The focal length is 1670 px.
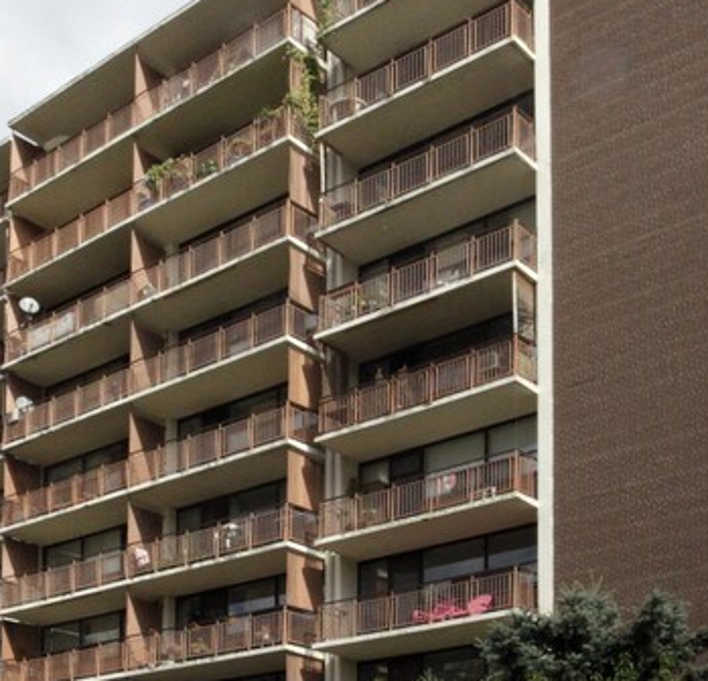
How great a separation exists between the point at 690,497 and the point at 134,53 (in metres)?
21.3

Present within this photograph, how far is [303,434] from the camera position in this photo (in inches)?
1440

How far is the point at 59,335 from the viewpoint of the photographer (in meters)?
44.8

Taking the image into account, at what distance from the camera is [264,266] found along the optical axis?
38725mm

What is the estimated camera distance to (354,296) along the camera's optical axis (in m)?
36.3

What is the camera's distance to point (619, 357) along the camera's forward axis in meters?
31.0

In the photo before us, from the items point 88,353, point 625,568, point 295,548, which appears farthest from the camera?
point 88,353

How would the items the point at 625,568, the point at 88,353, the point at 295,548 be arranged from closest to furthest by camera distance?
the point at 625,568 → the point at 295,548 → the point at 88,353

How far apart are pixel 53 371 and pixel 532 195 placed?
1739 cm

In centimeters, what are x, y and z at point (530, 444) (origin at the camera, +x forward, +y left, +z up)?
(3317, -353, -208)

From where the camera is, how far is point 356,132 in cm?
3725

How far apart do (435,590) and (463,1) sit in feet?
42.0

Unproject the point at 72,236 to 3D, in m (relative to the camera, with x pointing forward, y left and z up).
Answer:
(45.01, 7.56, 2.81)

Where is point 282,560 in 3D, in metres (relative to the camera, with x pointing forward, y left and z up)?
(37.14, 1.57, -4.88)

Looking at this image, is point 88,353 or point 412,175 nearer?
point 412,175

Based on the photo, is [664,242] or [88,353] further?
[88,353]

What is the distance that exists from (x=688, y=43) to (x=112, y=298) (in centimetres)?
1760

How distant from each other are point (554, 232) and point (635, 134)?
2.50 meters

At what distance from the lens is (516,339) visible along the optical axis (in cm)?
3215

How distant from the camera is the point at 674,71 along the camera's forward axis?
103ft

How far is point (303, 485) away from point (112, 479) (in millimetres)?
7196

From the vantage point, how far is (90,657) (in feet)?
136

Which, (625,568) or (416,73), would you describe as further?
(416,73)
